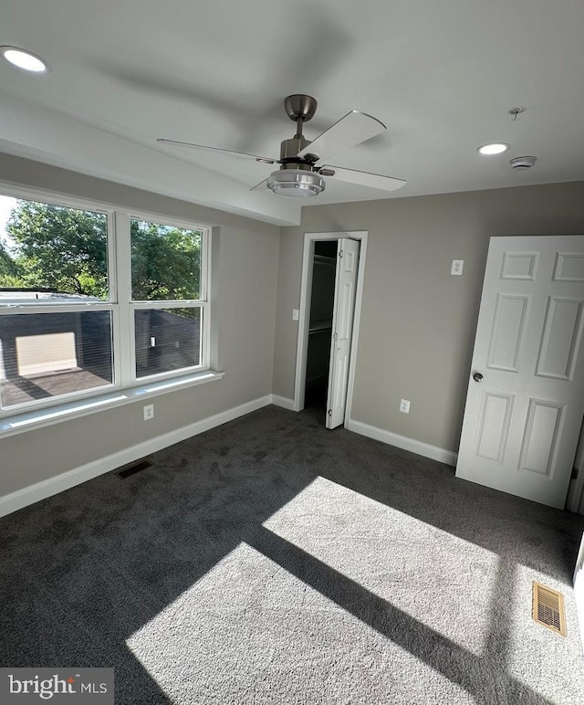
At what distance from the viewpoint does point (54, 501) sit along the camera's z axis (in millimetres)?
2393

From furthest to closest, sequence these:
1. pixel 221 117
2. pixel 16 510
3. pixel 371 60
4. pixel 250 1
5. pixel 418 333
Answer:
1. pixel 418 333
2. pixel 16 510
3. pixel 221 117
4. pixel 371 60
5. pixel 250 1

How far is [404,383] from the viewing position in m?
3.36

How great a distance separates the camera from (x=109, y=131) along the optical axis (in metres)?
2.11

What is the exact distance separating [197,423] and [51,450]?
127 cm

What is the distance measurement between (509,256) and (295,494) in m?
2.36

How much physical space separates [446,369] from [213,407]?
2.25m

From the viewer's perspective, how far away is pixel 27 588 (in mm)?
1749

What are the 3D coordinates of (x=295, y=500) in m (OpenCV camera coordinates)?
(0.02, 1.07, 2.57)

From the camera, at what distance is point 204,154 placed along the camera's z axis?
2385mm

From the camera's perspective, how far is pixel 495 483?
9.42ft

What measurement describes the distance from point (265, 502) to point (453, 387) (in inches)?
73.0

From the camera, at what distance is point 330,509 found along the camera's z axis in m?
2.50

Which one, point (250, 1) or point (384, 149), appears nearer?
point (250, 1)

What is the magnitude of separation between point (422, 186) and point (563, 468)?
7.81 ft

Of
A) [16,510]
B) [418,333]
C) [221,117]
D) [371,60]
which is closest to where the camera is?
[371,60]

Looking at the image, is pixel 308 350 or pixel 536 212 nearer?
pixel 536 212

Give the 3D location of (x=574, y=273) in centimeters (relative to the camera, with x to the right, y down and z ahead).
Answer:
(191, -53, 241)

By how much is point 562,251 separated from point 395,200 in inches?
54.5

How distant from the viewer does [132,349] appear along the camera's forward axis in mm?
2885

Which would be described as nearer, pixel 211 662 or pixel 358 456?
pixel 211 662

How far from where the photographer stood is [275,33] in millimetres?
1207

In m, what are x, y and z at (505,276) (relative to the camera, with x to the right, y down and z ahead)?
(1.59, -0.56, 2.64)
